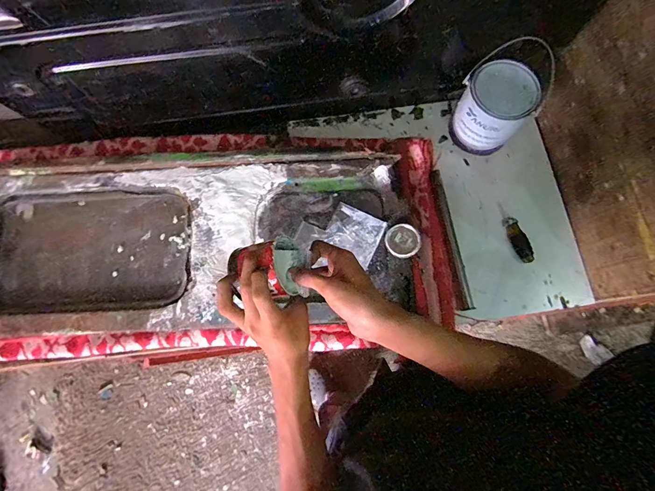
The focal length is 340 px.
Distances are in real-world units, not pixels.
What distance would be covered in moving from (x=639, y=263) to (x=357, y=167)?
574 mm

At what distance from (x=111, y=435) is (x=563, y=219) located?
168.6 centimetres

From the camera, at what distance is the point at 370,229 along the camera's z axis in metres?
0.721

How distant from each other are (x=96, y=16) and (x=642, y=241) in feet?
3.425

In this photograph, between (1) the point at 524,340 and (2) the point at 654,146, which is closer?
(2) the point at 654,146

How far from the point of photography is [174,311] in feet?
2.279

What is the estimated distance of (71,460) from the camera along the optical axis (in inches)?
50.43

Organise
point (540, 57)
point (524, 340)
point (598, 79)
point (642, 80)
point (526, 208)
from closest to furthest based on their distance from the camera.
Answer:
point (642, 80) → point (598, 79) → point (540, 57) → point (526, 208) → point (524, 340)

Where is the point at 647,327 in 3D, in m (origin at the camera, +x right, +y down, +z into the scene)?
(1.268, 0.325, 1.334)

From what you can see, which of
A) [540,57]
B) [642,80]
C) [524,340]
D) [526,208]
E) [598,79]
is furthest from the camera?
[524,340]

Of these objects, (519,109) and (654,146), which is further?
(519,109)

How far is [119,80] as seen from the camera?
2.255ft

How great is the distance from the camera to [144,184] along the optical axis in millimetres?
750

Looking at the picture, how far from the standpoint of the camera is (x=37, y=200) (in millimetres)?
744

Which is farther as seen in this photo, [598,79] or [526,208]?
[526,208]

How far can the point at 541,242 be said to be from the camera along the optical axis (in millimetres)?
789

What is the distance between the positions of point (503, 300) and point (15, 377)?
1.871m

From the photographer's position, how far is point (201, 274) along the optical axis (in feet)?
2.327

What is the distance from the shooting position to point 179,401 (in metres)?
1.331

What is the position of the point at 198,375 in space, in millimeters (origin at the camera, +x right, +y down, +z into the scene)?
(-518, 518, 1351)

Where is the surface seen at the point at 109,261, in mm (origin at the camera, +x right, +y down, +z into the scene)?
(-474, 35, 733)

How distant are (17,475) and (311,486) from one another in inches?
67.53

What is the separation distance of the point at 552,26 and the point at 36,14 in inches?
34.61
